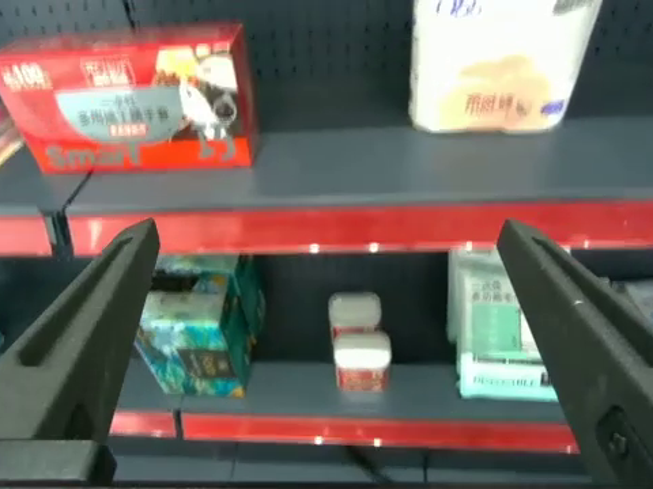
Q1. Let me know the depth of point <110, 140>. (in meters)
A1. 0.464 m.

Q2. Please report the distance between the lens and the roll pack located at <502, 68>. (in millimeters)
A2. 444 mm.

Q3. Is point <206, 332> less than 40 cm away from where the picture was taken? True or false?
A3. False.

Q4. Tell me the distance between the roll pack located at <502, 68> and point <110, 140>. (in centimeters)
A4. 40.0 cm.

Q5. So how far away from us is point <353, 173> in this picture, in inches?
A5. 17.7 in.

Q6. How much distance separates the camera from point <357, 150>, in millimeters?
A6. 483 mm.

